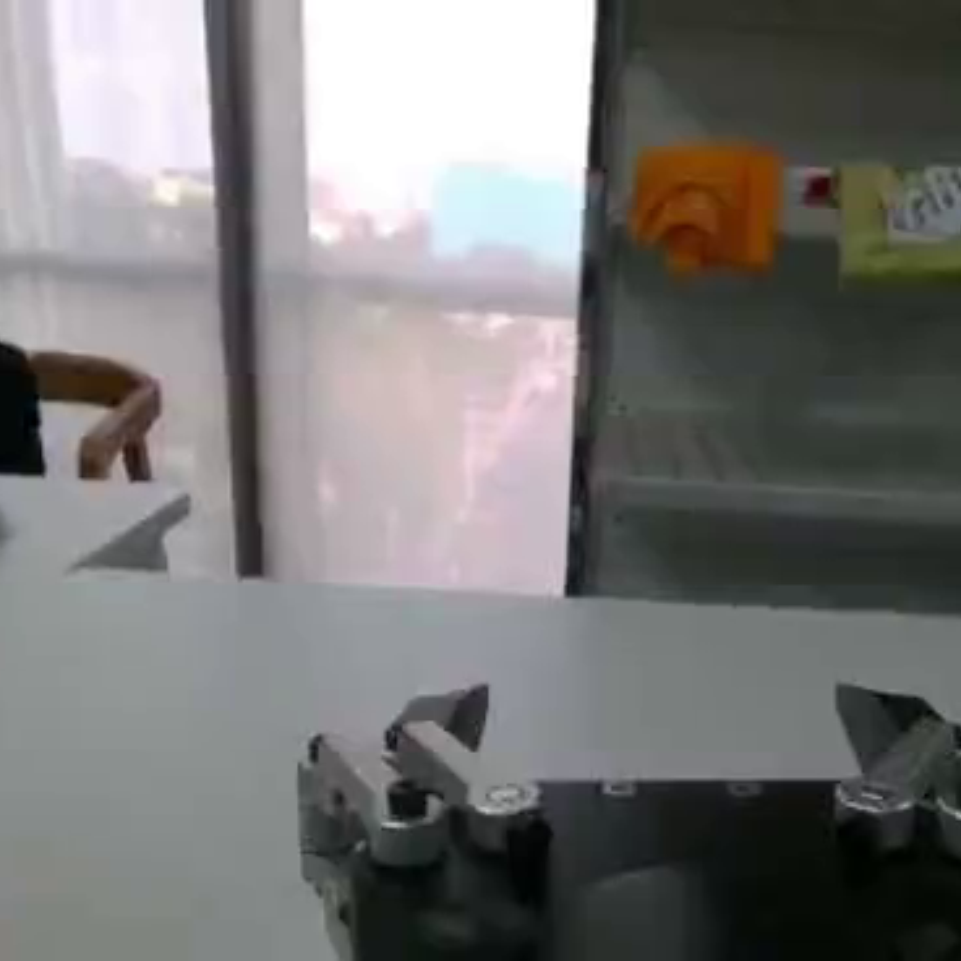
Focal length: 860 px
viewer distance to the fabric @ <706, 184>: 105.8 cm.
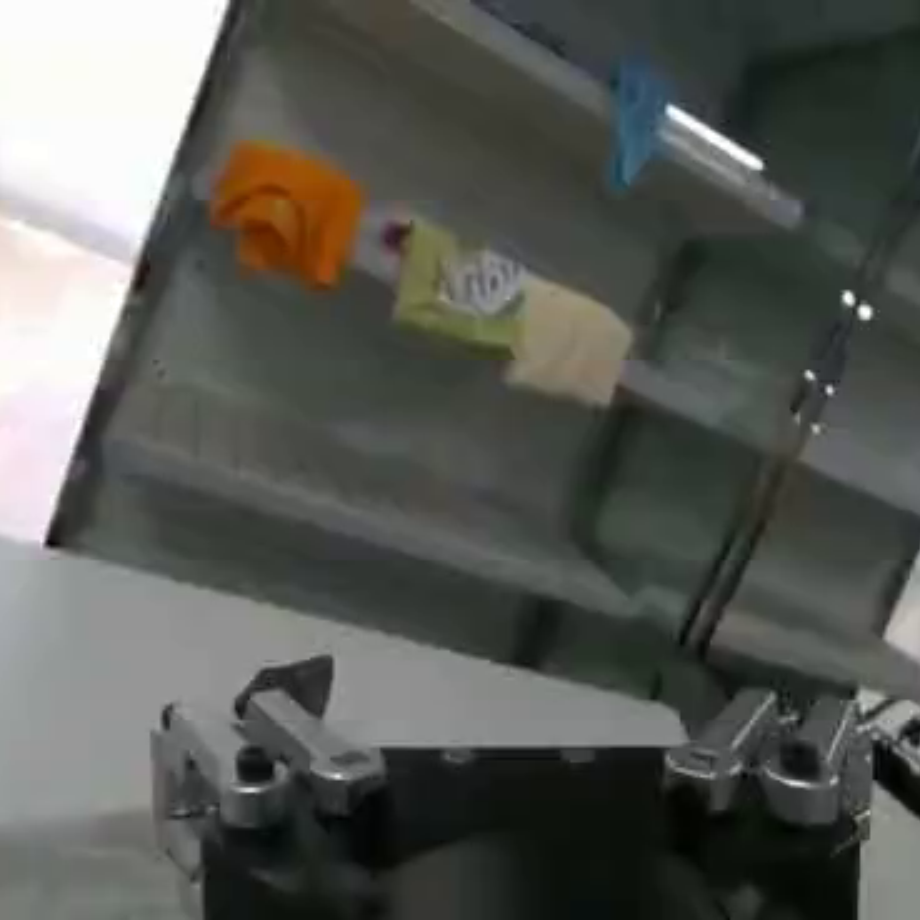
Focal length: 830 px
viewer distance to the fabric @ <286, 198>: 106.2 cm.
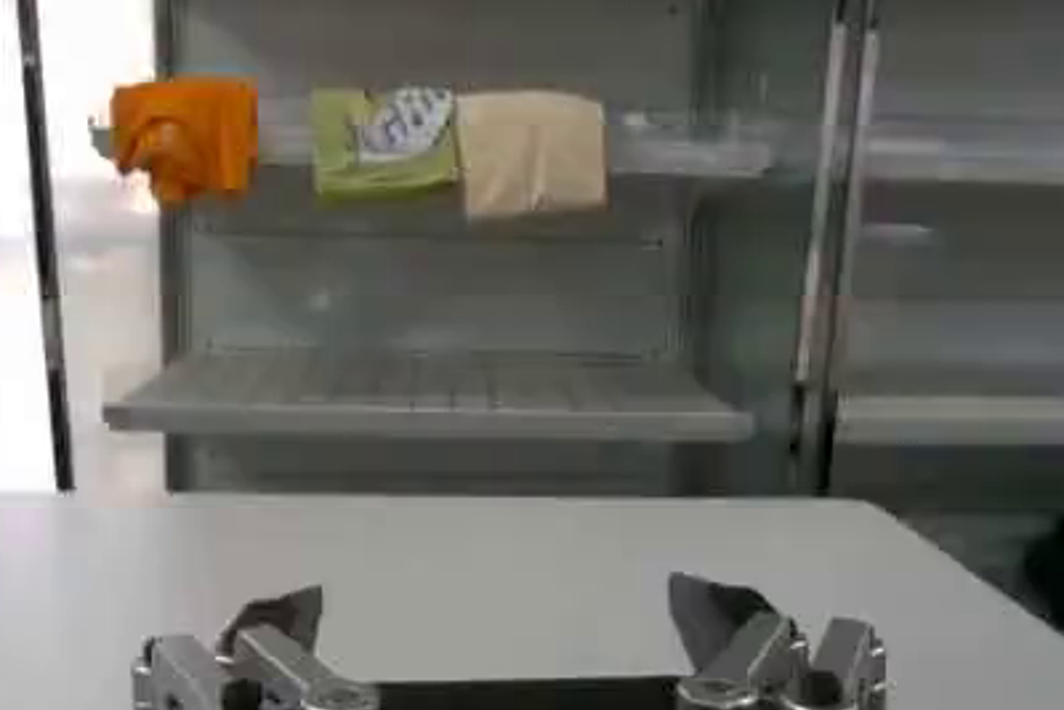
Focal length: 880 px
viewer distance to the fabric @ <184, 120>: 112.6 cm.
